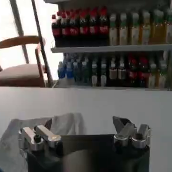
What's the camera depth reading for the sleeve @ <13, 133> in m?
=> 0.34
How far from the camera would you say the spot at <9, 68> is in m?
=> 1.60
Figure out whether the spot at <19, 78> or the spot at <84, 51> is nearer the camera.
=> spot at <84, 51>
What's the spatial distance between the sleeve @ <13, 133> and the spot at <47, 52> in m?
=> 1.67
Find the distance between the spot at <31, 68> and the camera. Use m.
=> 1.52
Could you tell me how far apart the spot at <142, 59> and the spot at <19, 78> really are in m?
=> 1.05
